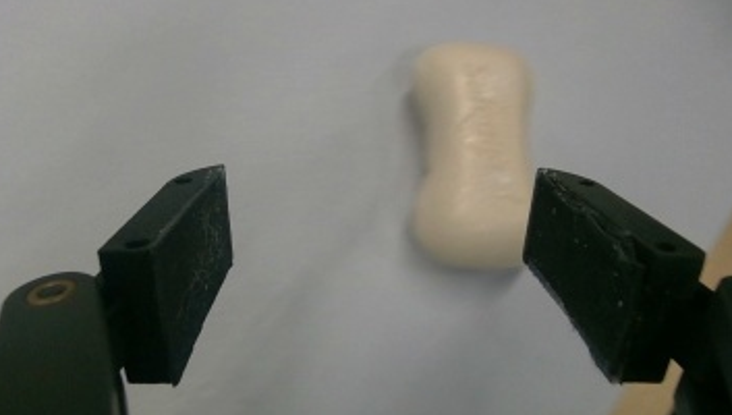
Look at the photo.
- how far is pixel <581, 131> from the soap bar seen at <471, 156> in real life
(in mm) Reply in plain English.
- 80 millimeters
- Could you estimate how far pixel <11, 121> is from the camera, in mm? Reply in plain English.
- I'd estimate 173 millimeters.
- Give me the depth of pixel <502, 111>. (in mm) Reply in plain English.
- 174 millimeters, roughly.
- How far apart are pixel <11, 121> and pixel <502, 111> in real space, point to point, in mm? Reply in plain English.
- The distance is about 193 millimeters.
- What's the depth of the soap bar seen at <471, 156> in this frame, in mm? Reply in plain English.
- It's about 167 millimeters away.
- What distance is pixel <581, 131> from the camera at, in mm? Reply in plain English.
- Its depth is about 214 millimeters.
